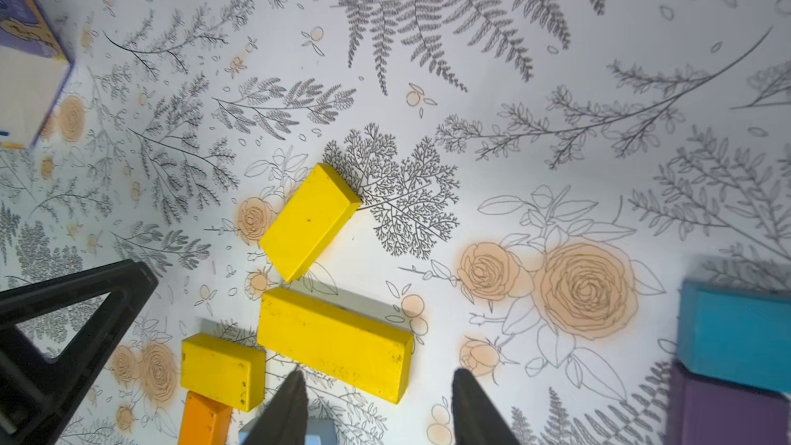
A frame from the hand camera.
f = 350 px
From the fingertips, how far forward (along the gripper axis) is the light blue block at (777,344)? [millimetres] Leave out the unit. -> 22
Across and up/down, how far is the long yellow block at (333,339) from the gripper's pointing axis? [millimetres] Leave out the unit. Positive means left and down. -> 22, 60
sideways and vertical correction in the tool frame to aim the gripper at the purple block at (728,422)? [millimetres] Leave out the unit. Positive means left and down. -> -124, 35
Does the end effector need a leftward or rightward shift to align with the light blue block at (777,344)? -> right
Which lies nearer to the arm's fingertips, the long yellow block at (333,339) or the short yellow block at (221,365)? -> long yellow block
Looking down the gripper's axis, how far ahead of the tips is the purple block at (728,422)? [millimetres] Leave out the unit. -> 14
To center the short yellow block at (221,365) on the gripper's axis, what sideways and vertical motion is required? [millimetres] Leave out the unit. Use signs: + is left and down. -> 95, 99
